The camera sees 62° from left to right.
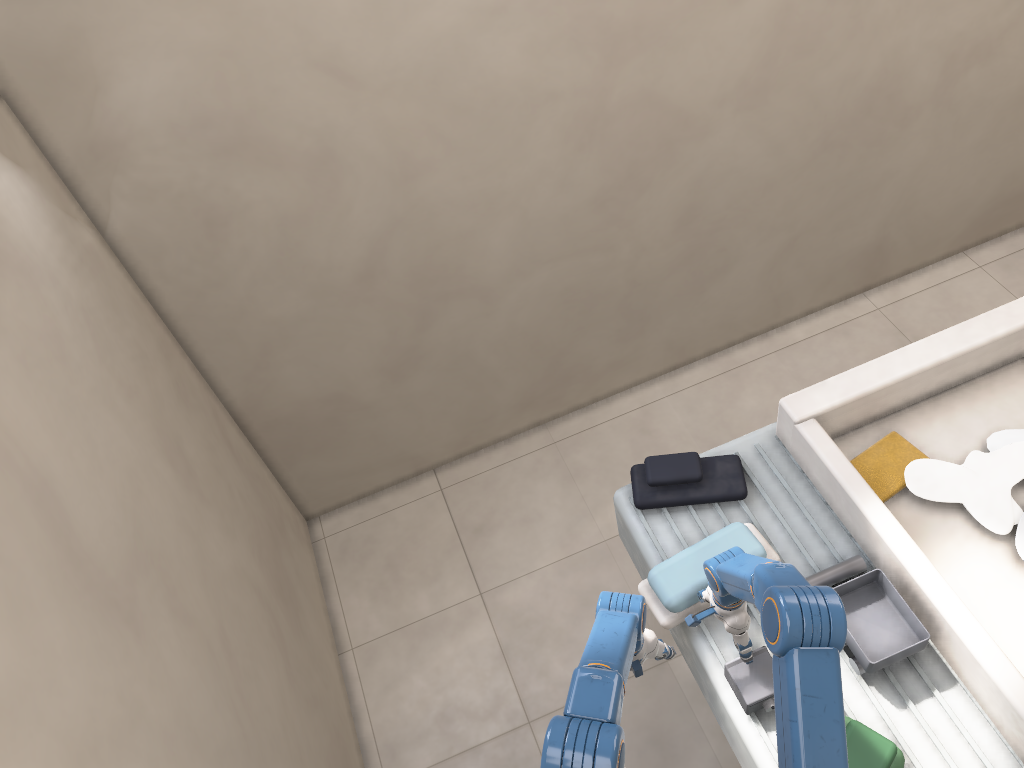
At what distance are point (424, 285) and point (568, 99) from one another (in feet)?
2.210

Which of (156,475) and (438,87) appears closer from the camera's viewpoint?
(156,475)

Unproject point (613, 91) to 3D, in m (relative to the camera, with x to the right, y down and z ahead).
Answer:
(0.272, -0.785, 2.271)

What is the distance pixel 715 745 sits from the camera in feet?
7.778

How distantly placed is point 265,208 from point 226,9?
50.0 cm

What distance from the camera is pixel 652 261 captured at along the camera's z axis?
277.9 cm

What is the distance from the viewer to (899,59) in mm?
2543

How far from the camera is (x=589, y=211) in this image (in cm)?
253.5

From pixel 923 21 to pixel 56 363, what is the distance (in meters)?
2.457

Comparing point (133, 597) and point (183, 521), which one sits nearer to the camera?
point (133, 597)

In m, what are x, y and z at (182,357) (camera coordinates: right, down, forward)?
(-0.907, -0.073, 2.328)

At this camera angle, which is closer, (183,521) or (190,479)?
(183,521)

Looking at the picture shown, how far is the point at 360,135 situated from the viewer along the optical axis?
82.79 inches

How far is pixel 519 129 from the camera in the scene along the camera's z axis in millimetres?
2251

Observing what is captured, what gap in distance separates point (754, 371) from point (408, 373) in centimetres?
131.2

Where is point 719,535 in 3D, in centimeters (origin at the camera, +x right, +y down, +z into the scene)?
(44.2, 32.3, 180.3)

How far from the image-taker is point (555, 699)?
2530mm

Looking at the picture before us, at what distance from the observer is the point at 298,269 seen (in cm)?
231.6

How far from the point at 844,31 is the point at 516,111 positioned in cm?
99.3

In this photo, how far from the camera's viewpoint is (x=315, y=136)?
206.3 centimetres

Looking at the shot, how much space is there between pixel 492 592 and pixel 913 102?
2.075m

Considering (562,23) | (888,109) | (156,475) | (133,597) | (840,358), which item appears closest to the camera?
(133,597)

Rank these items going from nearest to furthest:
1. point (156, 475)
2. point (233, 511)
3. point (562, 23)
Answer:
point (156, 475)
point (562, 23)
point (233, 511)
